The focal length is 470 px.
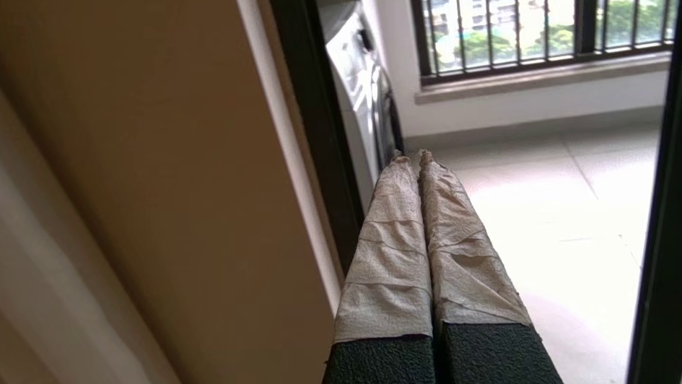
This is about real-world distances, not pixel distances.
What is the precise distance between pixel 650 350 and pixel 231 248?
715 mm

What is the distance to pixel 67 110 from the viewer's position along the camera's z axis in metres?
0.515

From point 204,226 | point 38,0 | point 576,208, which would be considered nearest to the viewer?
point 38,0

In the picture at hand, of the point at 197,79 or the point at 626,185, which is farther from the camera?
the point at 626,185

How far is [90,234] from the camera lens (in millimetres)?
570

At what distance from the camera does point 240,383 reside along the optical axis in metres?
0.734

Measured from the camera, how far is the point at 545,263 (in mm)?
1469

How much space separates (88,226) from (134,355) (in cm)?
16.8

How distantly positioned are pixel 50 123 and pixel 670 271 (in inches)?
33.21

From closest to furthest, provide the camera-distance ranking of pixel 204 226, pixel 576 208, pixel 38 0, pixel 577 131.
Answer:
1. pixel 38 0
2. pixel 204 226
3. pixel 576 208
4. pixel 577 131

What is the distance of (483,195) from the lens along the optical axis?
1.857 metres

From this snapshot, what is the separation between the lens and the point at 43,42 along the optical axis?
1.570 feet

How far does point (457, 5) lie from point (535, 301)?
1.455m

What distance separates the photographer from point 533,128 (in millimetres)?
2209

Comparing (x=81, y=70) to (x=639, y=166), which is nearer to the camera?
(x=81, y=70)

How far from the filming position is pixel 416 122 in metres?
2.298

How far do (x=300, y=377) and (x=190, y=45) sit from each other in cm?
50.8

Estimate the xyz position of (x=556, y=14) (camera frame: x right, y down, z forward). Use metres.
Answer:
(1.008, -0.830, 2.120)

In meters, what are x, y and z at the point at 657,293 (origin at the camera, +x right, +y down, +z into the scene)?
(0.498, 0.160, 0.691)

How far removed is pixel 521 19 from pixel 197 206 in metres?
2.064

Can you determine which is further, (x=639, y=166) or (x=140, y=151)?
(x=639, y=166)

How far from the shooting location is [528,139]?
2132 mm

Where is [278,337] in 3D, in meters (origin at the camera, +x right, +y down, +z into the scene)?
(-0.089, 0.211, 0.679)
